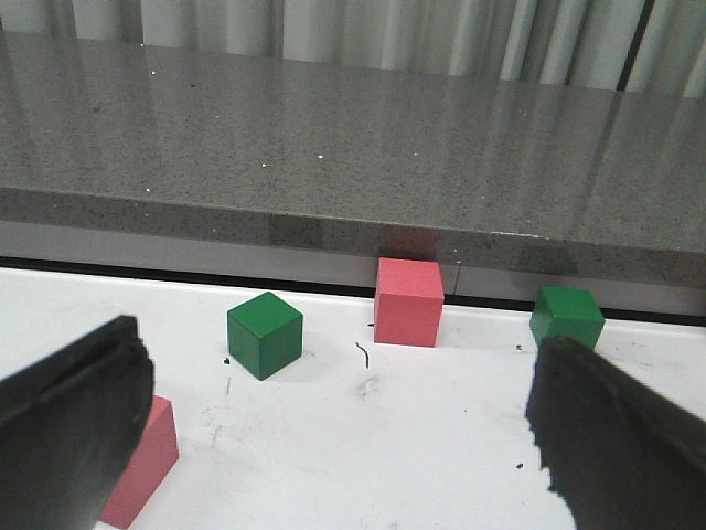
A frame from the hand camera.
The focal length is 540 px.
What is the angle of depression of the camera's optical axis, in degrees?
34
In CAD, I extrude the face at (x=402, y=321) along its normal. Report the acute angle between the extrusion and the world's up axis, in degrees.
90
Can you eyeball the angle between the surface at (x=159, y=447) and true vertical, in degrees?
0
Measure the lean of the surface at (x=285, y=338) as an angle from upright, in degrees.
3
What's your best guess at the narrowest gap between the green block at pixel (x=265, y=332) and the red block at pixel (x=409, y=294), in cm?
7.0
